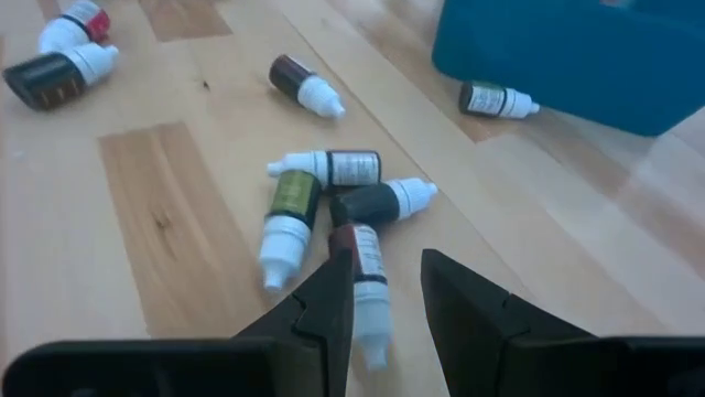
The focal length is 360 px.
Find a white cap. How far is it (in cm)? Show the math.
Location: (414, 192)
Edges: (408, 179), (420, 210)
Size in pixels = √((420 - 408)² + (210 - 179)²) = 33 px
Physical size ≈ 1.4 cm
Depth = focal length × physical size / size in pixels = 360 × 1.4 / 33 = 15.3 cm
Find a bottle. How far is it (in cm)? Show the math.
Location: (297, 82)
Edges: (272, 65), (344, 113)
Size in pixels = √((344 - 272)² + (113 - 65)²) = 87 px
Physical size ≈ 4.8 cm
Depth = focal length × physical size / size in pixels = 360 × 4.8 / 87 = 19.9 cm
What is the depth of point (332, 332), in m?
0.066
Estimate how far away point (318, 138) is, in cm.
18.3
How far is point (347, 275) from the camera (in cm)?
8.8
